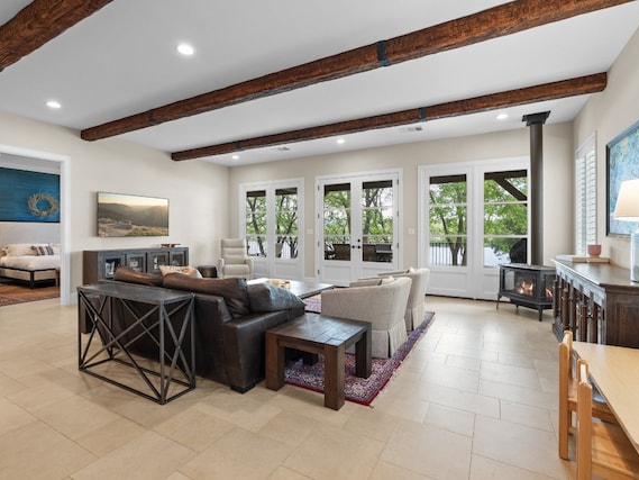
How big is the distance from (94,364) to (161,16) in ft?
9.61

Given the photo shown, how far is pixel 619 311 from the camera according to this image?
1.99 metres

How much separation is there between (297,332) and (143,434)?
113 centimetres

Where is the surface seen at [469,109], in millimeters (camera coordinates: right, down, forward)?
(1874, -1621, 4214)

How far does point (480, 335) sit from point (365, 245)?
3.29 metres

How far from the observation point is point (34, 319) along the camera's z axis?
4.55m

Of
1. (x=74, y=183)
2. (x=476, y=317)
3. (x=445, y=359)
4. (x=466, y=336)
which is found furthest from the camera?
(x=74, y=183)

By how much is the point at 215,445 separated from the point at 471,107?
4.37 m

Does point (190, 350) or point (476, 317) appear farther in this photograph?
point (476, 317)

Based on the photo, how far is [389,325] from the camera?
125 inches

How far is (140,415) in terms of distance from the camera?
222 centimetres

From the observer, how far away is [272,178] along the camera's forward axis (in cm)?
794

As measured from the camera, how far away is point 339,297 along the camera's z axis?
321cm

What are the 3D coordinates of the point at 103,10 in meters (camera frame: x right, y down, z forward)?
(-1.62, -1.73, 2.58)

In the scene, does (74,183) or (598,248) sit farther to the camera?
(74,183)

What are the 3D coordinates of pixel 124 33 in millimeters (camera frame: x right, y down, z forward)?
(-1640, -1735, 2870)

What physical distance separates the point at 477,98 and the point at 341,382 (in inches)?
147

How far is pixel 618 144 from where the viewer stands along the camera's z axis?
3.13 metres

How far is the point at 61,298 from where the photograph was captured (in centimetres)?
567

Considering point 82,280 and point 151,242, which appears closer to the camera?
point 82,280

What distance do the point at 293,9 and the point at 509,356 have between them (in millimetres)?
3548

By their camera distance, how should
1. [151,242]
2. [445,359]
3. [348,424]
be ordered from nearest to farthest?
[348,424] < [445,359] < [151,242]

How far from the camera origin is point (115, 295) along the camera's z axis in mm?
2633
